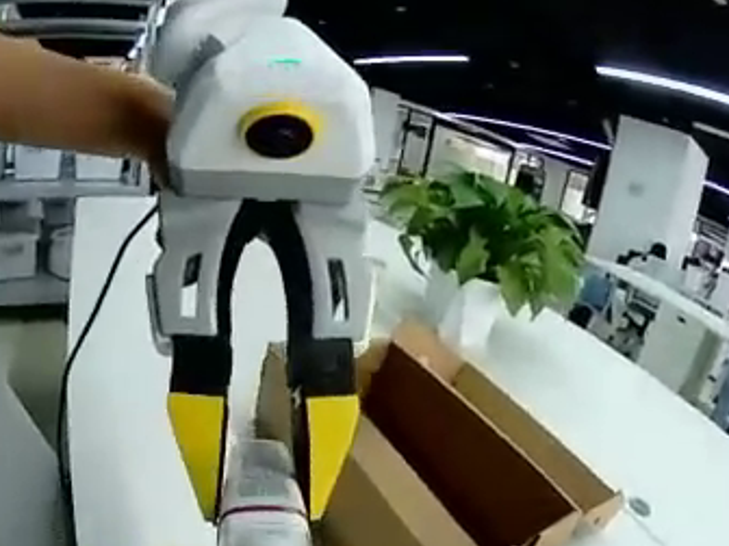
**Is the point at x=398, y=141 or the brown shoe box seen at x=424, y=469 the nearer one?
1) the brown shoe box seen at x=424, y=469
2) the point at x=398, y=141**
1)

